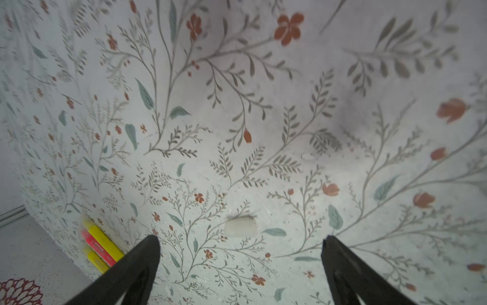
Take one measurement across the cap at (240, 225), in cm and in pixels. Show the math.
Actual size ≈ 2.6 cm
Edge pixels: (239, 215), (242, 237)
Apparent size = √((242 - 239)² + (237 - 215)²) = 22 px
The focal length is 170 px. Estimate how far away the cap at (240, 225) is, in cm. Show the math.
Distance from the camera = focal length · actual size / apparent size = 170 · 2.6 / 22 = 20.1 cm
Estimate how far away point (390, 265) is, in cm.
14.0
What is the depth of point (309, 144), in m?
0.133
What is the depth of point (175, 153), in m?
0.196
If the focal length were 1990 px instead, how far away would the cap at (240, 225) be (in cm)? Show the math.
Distance from the camera = focal length · actual size / apparent size = 1990 · 2.6 / 22 = 235.2 cm
